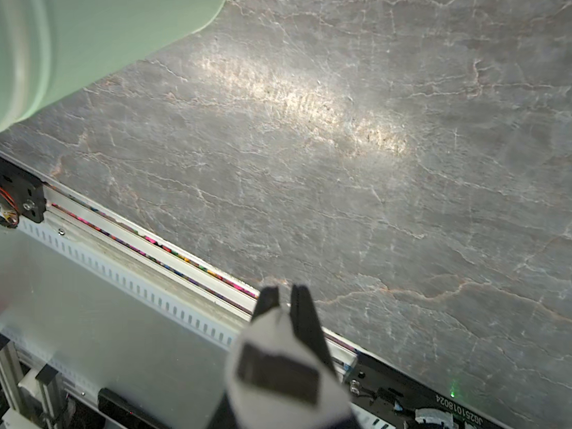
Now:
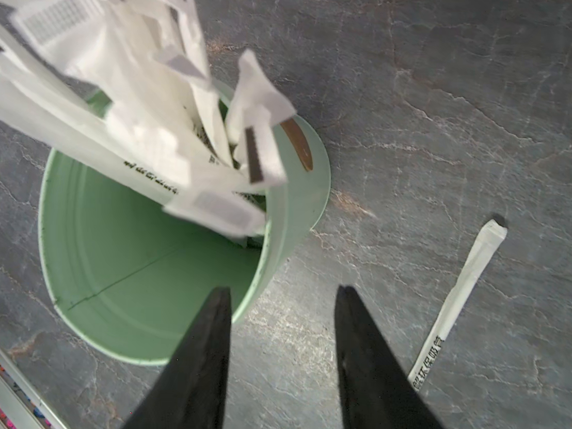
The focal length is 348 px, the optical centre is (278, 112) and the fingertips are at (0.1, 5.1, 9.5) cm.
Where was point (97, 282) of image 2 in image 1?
out of view
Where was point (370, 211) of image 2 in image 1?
out of view
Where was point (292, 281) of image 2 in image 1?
[226, 57]
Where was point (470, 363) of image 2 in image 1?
[407, 85]
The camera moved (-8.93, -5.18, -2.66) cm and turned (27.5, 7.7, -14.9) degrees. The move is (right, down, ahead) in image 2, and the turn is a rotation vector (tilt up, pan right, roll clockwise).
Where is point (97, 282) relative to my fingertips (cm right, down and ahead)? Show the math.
In image 1: out of view, so can't triangulate
Estimated depth ≈ 16.0 cm
Right of the camera ≈ -8.4 cm
Down from the camera ≈ 7.3 cm
From the fingertips = (right, down, depth) - fingertips = (-8.4, 7.3, 16.0) - (0.1, 5.1, 9.5) = (-8.5, 2.2, 6.5) cm
Between the fingers? no
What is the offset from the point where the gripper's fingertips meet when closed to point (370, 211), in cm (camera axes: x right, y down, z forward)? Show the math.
In image 1: out of view, so can't triangulate
Estimated depth ≈ 26.0 cm
Right of the camera ≈ 6.8 cm
Down from the camera ≈ 6.9 cm
From the fingertips = (right, down, depth) - fingertips = (6.8, 6.9, 26.0) - (0.1, 5.1, 9.5) = (6.7, 1.8, 16.5) cm
Between the fingers? no
